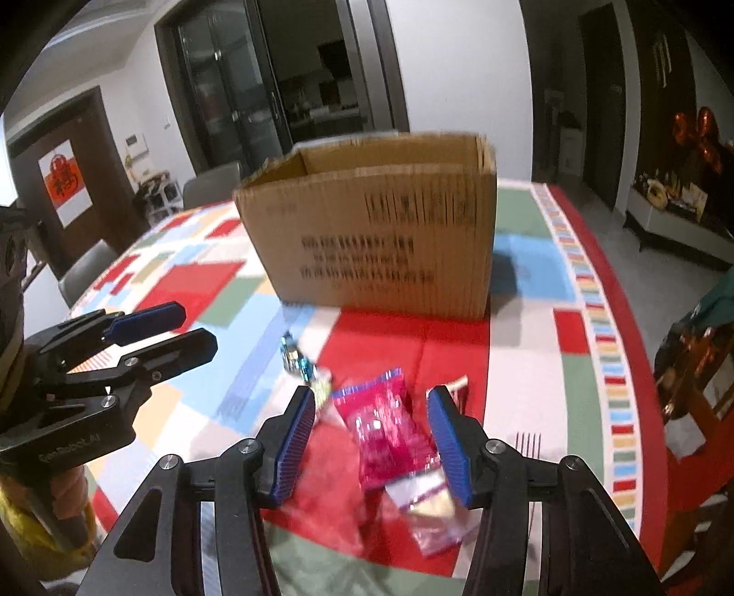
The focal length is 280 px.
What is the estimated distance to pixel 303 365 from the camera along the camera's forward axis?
24.4 centimetres

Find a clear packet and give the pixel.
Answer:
(431, 509)

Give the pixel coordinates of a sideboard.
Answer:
(679,215)

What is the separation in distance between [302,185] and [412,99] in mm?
1225

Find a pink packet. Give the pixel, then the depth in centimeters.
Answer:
[390,427], 17.8 centimeters

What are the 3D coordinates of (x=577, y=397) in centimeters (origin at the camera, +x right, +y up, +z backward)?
(17.2, -6.8, -18.3)

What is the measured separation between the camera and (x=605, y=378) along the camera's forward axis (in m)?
0.185

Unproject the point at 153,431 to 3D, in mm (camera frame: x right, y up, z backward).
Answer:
(-240, -127, -225)

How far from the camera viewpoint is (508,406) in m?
0.196

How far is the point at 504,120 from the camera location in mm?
944

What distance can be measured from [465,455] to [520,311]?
229 millimetres

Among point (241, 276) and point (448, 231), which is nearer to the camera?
point (448, 231)

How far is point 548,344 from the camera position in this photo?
22.7cm

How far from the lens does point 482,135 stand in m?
1.038

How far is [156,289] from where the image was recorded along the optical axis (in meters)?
0.457

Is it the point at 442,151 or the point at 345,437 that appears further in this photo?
the point at 442,151

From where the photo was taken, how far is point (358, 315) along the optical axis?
298 mm

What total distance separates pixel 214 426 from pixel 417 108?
4.546 feet

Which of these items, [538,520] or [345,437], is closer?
[538,520]

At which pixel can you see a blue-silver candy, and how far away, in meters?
(300, 360), 0.248 meters

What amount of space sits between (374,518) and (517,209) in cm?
48.1
